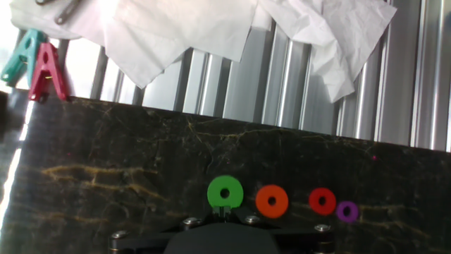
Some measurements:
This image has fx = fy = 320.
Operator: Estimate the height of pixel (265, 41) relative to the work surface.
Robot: approximately 0.0 centimetres
